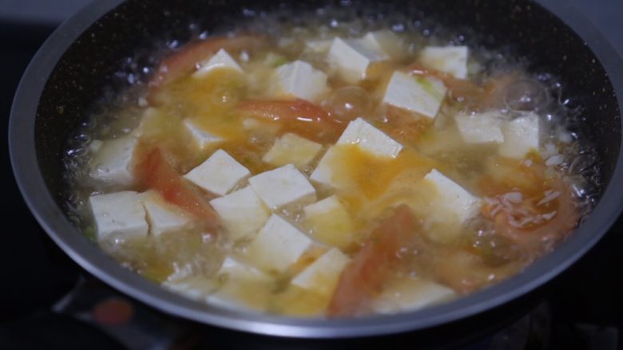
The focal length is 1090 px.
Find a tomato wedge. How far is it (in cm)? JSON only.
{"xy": [200, 54], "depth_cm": 48.3}
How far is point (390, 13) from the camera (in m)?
0.507
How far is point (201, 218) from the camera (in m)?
0.409
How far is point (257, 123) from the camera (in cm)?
44.9
